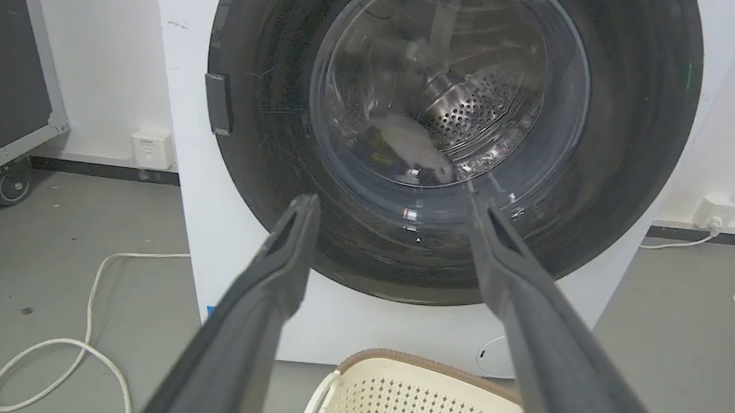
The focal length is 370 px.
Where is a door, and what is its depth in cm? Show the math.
Pixel: (643, 68)
Edge pixels: (224, 111), (695, 111)
Size in pixels = 695 - 224 = 471 px
Physical size: about 47.2 cm
Depth = focal length * physical size / size in pixels = 370 * 47.2 / 471 = 37.1 cm
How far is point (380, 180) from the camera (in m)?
0.500
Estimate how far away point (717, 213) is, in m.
1.099
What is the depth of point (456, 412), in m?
0.524
